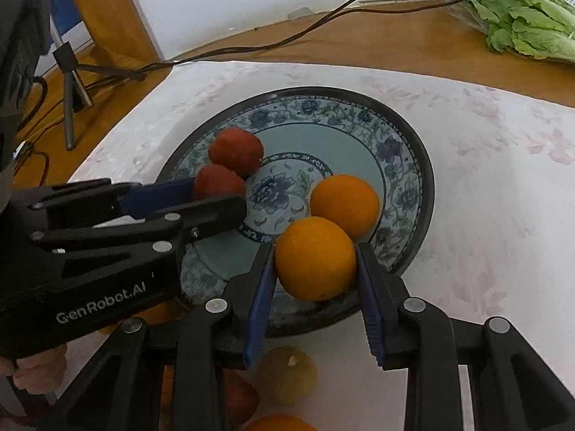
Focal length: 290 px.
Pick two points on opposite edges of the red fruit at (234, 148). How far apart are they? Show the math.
Real size: about 3.3 cm
Edge pixels: (214, 139), (261, 162)
Size in pixels = sqrt((261 - 214)^2 + (162 - 139)^2) = 52 px
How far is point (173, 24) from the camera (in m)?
0.36
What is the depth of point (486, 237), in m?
0.13
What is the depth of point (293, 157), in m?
0.19
